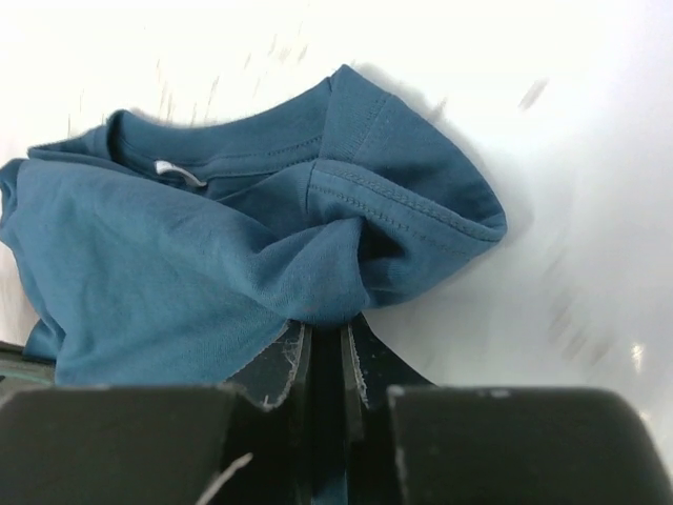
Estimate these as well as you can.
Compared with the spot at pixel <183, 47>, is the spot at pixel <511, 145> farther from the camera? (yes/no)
no
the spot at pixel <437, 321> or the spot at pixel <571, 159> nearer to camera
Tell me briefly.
Going with the spot at pixel <571, 159>.
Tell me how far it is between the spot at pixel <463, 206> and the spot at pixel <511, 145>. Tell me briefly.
2.3 cm or so.
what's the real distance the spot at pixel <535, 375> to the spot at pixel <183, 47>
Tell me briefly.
Best guess: 20.7 cm.
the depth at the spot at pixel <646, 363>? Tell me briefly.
It's 10.8 cm away.
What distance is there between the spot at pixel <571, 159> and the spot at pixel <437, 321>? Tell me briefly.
~6.3 cm
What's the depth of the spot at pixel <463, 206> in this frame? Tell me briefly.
12.8 cm, roughly.
